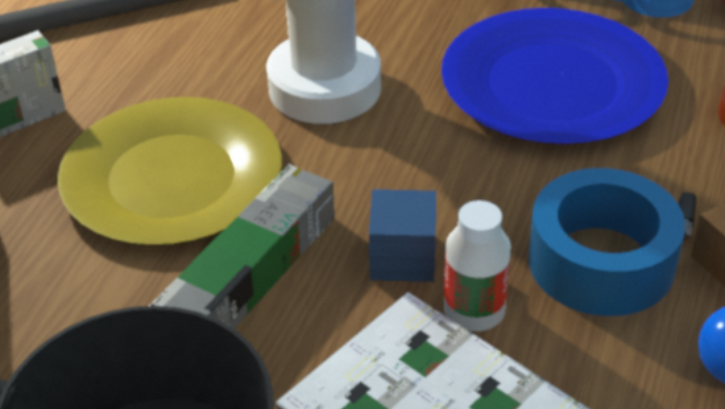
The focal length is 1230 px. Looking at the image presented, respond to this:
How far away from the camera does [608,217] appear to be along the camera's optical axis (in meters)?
0.97

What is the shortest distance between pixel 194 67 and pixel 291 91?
0.430 ft

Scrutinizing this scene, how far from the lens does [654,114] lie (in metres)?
1.09

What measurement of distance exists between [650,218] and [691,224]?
0.156 ft

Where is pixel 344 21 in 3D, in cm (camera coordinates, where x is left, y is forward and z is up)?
(1.5, 104.6, 15.5)

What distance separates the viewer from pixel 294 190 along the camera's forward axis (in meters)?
0.96

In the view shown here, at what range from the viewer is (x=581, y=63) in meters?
1.14

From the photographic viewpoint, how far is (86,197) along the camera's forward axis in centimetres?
100.8

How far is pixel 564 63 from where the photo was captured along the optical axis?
44.86 inches

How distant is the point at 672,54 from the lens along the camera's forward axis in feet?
3.78

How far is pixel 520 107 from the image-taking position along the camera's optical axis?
1.09 m

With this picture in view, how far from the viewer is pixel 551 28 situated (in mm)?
1171

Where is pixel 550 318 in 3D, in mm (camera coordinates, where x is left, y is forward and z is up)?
(-140, 915, -85)

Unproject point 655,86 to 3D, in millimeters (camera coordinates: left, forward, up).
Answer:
(-261, 1096, 105)
